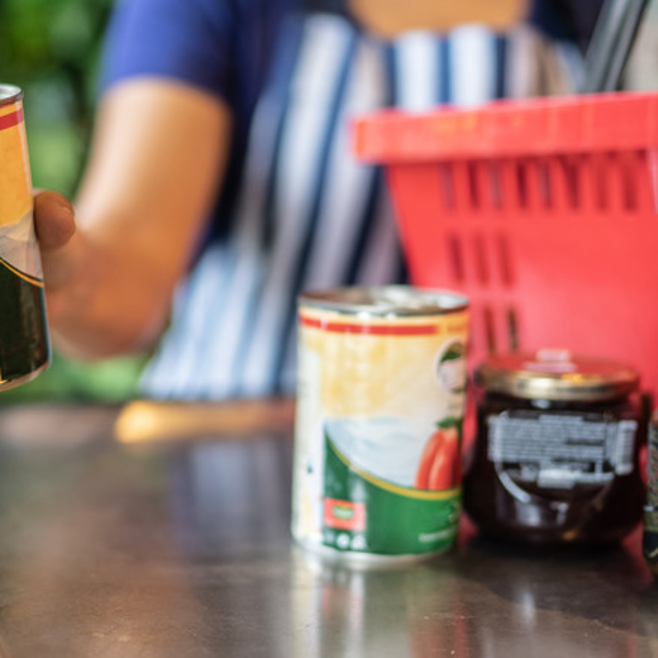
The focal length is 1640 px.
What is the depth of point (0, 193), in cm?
60.9
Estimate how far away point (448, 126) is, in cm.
75.3
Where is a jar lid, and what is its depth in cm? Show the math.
Location: (556, 376)
Opposite edges: (475, 371), (637, 380)
Size in the image = √((637 - 475)² + (380 - 371)²) = 162 px
True size ≈ 6.8 cm
Depth = focal length · true size / size in the image = 1640 · 6.8 / 162 = 68.8 cm
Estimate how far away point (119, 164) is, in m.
1.016
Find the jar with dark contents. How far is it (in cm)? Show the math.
Location: (556, 449)
Opposite edges: (556, 350), (556, 546)
Size in the image = 546 - 350 = 196 px
True size ≈ 8.2 cm
Depth = focal length · true size / size in the image = 1640 · 8.2 / 196 = 68.6 cm
